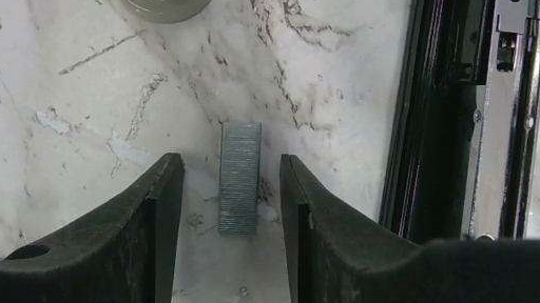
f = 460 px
Along the gripper's pointing direction, the silver staple strip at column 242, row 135 lies ahead of the fingertips by 9 mm.
I need to move sideways to line up with the silver staple strip, and the move is 3 mm right.
